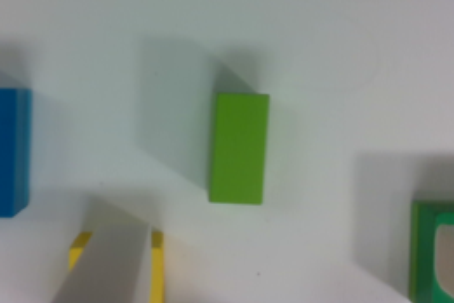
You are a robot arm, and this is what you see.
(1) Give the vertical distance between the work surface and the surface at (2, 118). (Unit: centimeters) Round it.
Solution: 3
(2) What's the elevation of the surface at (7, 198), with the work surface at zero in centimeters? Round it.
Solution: 3
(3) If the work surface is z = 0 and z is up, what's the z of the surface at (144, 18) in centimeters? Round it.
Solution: 0
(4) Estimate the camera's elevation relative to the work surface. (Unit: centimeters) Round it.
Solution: 31
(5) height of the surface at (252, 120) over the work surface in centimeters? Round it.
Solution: 3
